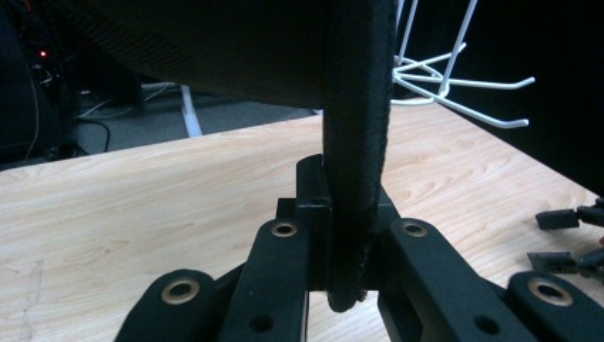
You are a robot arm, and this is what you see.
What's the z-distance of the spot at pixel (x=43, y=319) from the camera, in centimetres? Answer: 27.3 cm.
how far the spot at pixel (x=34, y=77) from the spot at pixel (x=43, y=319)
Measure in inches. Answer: 46.6 in.
